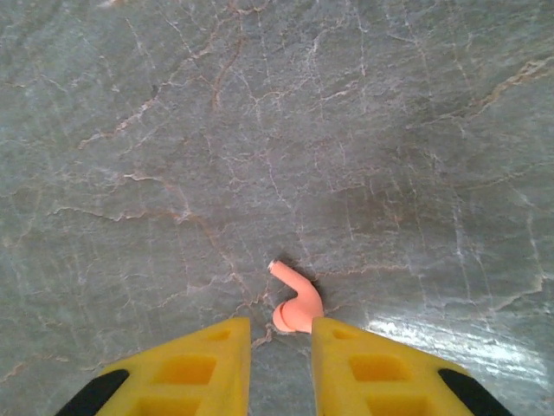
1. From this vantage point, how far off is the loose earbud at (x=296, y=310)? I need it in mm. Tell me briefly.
It's 136 mm away.
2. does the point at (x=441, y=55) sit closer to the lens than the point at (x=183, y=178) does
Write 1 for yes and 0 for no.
1
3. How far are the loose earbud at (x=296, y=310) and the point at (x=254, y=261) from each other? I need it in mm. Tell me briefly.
Best guess: 29 mm.
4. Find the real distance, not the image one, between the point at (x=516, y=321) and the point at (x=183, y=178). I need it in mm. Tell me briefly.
Around 142 mm.
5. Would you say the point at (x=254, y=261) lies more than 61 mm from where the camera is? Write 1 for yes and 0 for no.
1
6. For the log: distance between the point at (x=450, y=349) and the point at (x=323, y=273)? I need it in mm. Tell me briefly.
Estimated: 55 mm.
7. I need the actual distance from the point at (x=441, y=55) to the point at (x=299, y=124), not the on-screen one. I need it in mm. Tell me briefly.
Looks like 52 mm.
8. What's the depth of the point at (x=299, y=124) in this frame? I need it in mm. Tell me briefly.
Looks like 130 mm.
